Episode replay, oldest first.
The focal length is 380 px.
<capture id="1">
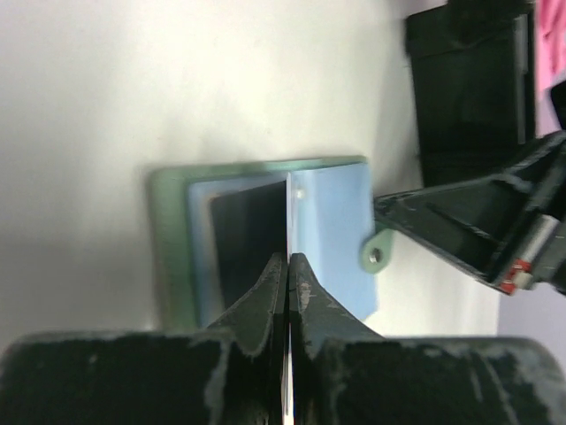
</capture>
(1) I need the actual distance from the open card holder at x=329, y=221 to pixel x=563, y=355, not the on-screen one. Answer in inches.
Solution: 25.8 in
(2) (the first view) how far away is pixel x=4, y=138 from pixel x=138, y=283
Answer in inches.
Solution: 2.2 in
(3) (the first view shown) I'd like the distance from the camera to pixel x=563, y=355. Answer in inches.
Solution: 24.5 in
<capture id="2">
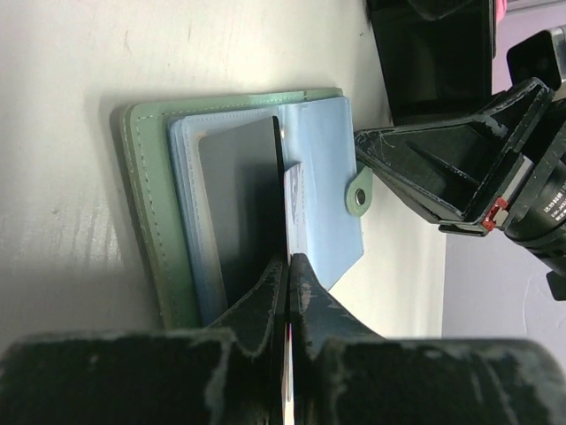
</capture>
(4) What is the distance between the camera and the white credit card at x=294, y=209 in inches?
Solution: 6.2 in
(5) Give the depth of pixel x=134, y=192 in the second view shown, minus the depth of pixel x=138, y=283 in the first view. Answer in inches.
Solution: -1.0 in
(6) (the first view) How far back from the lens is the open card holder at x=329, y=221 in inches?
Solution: 8.0 in
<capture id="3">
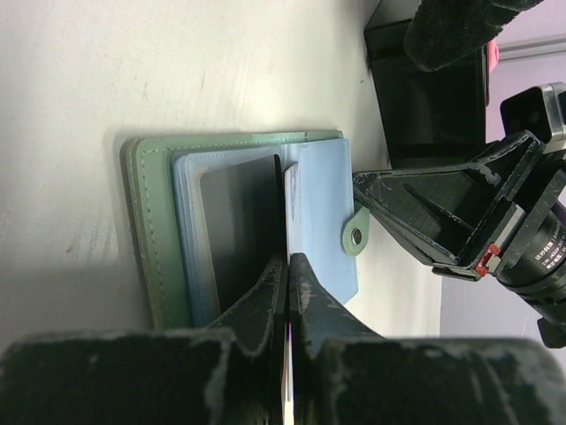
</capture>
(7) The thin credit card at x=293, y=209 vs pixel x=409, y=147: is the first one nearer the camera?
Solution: Yes
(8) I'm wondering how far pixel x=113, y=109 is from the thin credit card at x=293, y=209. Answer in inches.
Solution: 3.3 in
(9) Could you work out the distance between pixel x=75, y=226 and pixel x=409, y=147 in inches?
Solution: 11.4 in
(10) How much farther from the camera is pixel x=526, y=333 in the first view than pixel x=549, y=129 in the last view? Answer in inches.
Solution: 16.3 in
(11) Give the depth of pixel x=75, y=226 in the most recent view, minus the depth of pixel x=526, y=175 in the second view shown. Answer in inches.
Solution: -4.7 in
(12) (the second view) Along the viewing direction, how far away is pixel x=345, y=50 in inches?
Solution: 9.2 in
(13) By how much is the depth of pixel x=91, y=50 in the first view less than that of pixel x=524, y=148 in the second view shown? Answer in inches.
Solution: 4.4 in
